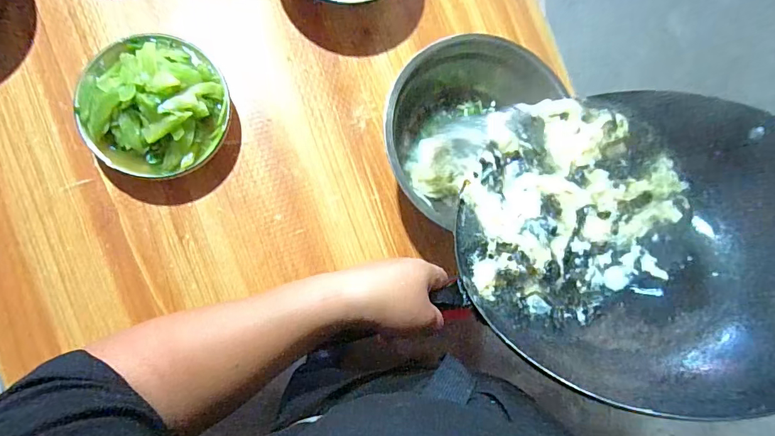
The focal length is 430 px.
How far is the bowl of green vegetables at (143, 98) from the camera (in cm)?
51.1
